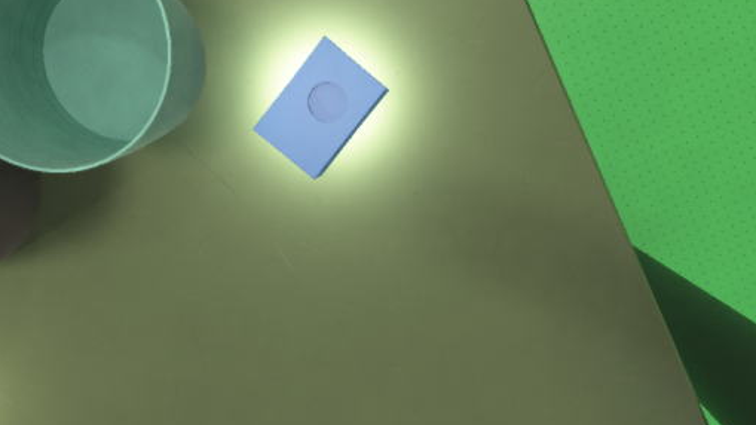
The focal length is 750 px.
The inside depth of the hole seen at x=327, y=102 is 0.4 centimetres.
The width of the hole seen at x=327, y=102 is 2.2 centimetres.
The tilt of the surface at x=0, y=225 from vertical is 3°.
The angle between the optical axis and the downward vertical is 8°.
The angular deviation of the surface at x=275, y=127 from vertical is 90°.
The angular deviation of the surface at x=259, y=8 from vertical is 90°.
